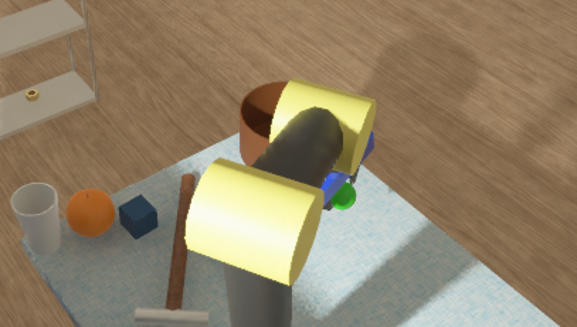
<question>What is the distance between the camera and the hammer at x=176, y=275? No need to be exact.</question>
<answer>approximately 1155 mm</answer>
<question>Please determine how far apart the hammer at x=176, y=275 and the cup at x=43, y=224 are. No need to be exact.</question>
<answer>approximately 223 mm</answer>
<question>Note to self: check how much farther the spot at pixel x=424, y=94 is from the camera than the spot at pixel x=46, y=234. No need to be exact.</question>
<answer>approximately 1449 mm</answer>
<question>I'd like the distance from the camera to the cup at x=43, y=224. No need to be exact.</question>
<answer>approximately 1134 mm</answer>
